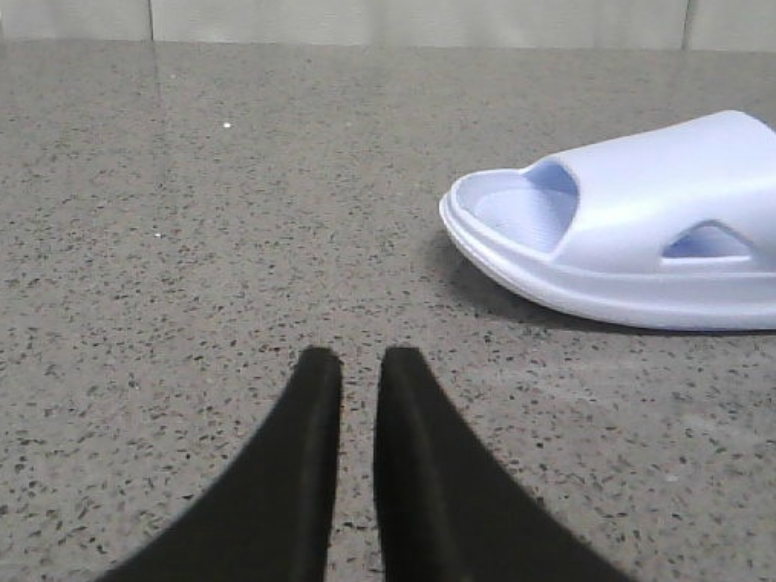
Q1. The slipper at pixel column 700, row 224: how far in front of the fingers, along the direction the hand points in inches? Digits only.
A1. 5.5

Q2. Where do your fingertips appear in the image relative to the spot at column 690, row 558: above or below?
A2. above

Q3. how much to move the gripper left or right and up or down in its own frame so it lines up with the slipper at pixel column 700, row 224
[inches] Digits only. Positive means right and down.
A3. [+4.6, +1.2]

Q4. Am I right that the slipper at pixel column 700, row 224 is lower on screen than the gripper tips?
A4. no

